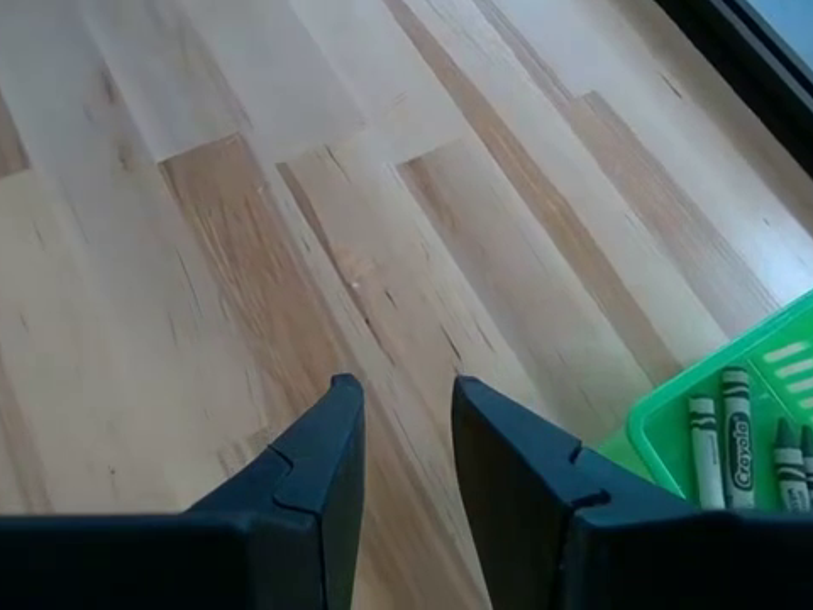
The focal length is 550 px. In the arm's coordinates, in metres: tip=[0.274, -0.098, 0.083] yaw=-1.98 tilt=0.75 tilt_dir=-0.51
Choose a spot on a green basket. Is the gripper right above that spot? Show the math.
Green basket: at (786, 422)
Where the gripper would land: (369, 456)
Gap right in the picture ~ 0.166 m
Gap up in the picture ~ 0.014 m
Picture right, in the arm's axes = (cos(yaw), sin(yaw)) = (cos(-1.98), sin(-1.98)) = (-0.398, -0.917)
Picture up, in the arm's axes = (-sin(yaw), cos(yaw)) = (0.917, -0.398)
Move = gap right * picture right + gap up * picture up = 0.166 * (-0.398, -0.917) + 0.014 * (0.917, -0.398) = (-0.053, -0.158) m
Target = tip + move = (0.274, -0.098) + (-0.053, -0.158) = (0.221, -0.256) m
Distance to move = sqrt((-0.053)**2 + (-0.158)**2) = 0.167 m
Lined up (within 0.02 m)? 0.167 >= 0.02, so no
